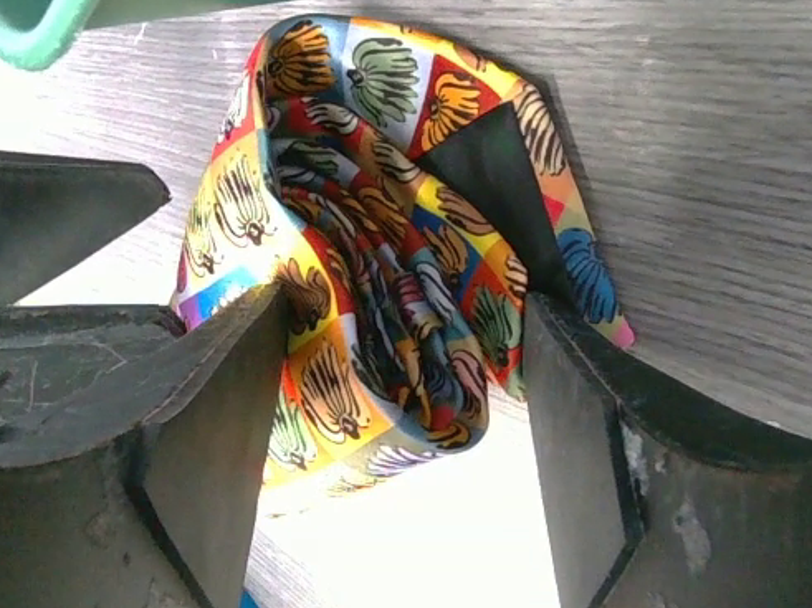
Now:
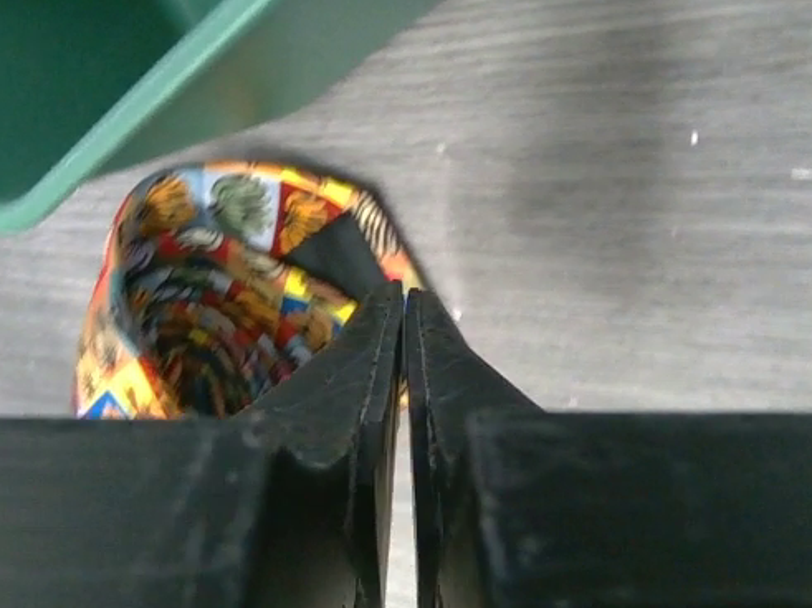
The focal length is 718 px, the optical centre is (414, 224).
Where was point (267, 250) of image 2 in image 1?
[404, 144]
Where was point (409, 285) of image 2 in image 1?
[567, 223]
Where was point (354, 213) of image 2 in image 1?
[516, 109]
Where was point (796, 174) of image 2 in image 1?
out of view
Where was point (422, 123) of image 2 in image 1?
[622, 0]
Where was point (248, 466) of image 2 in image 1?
on the gripper
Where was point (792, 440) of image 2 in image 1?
on the gripper
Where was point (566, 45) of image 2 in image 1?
out of view
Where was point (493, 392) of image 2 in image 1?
on the gripper
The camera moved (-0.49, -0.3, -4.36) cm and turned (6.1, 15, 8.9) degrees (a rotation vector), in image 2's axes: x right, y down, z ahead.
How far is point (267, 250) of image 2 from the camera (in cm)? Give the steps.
Same point in image 1: (404, 144)
Lens distortion: small
Corrected for the turn = (404, 144) rotated by (-6.1, -15, -8.9) degrees = (205, 237)
Disparity in x = 205 - 267 = -62 px
Pixels from centre = 205 - 414 = -209 px
Depth = (focal length * move right - pixels from centre * move ahead) / disparity = (718 * (-0.49) - (-209) * (-4.36)) / (-62) = (-351.82 - 911.24) / (-62) = -1263.06 / (-62) = 20.4 cm
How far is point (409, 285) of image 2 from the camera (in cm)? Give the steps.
Same point in image 1: (567, 223)
Lens distortion: small
Corrected for the turn = (567, 223) rotated by (-6.1, -15, -8.9) degrees = (382, 290)
Disparity in x = 382 - 409 = -27 px
Pixels from centre = 382 - 414 = -32 px
Depth = (focal length * move right - pixels from centre * move ahead) / disparity = (718 * (-0.49) - (-32) * (-4.36)) / (-27) = (-351.82 - 139.52) / (-27) = -491.34 / (-27) = 18.2 cm
